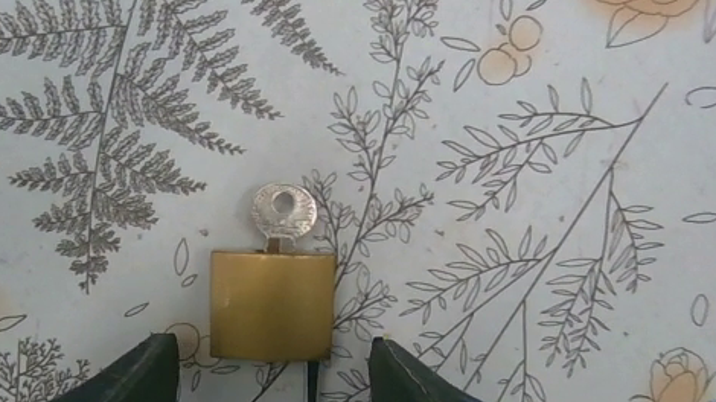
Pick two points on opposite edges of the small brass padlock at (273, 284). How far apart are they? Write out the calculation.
Physical size ~ 4.4 cm
Edges: (273, 185), (273, 361)
Size in pixels = 361 - 185 = 176 px
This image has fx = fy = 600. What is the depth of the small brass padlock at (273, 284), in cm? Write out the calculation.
Distance = focal length * physical size / size in pixels = 600 * 4.4 / 176 = 15.0 cm
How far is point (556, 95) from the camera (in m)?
0.148
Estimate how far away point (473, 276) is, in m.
0.154
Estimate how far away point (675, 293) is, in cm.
15.6
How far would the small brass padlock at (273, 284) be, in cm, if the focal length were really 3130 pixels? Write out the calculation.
Distance = focal length * physical size / size in pixels = 3130 * 4.4 / 176 = 78.3 cm
